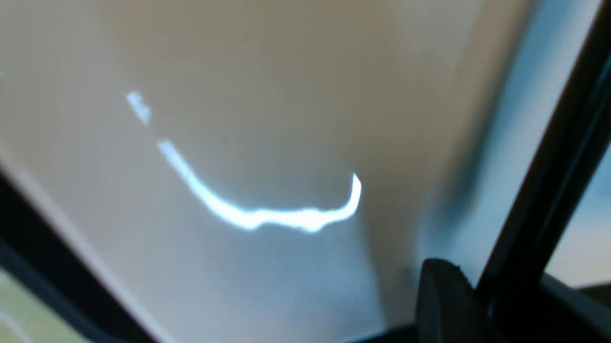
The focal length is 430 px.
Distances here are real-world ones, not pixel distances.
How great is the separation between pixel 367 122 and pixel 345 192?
0.022m

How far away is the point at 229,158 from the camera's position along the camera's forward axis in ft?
0.324

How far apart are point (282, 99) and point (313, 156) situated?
0.69 inches

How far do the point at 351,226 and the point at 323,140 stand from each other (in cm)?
3.3

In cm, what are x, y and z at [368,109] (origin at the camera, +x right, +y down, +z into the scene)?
(1.2, -1.6, 9.8)

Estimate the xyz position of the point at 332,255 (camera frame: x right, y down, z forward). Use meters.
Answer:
(0.006, 0.023, 0.131)

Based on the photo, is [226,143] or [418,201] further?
[418,201]

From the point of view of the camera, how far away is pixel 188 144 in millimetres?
94

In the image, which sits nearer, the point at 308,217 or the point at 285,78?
the point at 285,78

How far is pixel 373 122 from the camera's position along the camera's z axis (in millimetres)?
101

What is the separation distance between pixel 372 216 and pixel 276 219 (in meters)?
0.028

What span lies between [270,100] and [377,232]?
0.186 feet

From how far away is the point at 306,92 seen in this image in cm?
9.2

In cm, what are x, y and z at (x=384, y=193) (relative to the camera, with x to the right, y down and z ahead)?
(1.9, 0.4, 11.8)

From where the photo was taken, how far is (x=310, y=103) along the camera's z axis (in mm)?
94

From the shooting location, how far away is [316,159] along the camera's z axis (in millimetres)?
105

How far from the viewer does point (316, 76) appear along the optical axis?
0.294 ft

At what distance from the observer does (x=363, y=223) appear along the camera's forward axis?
4.87 inches

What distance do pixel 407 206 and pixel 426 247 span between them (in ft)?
0.076

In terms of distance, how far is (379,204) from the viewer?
12.0cm

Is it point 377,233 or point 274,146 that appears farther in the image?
point 377,233
